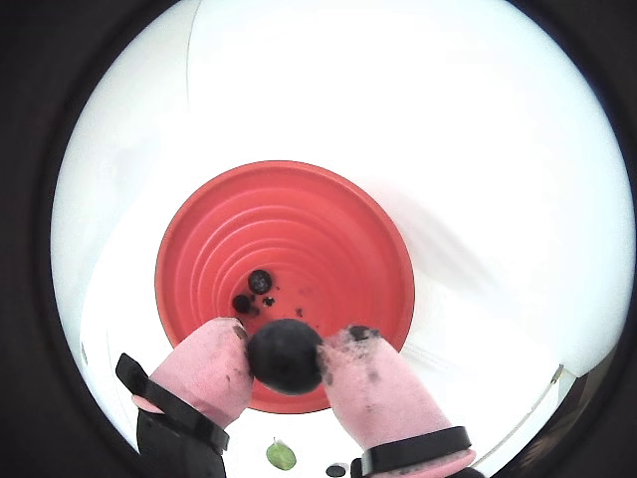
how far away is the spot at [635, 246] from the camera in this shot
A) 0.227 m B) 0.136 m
B
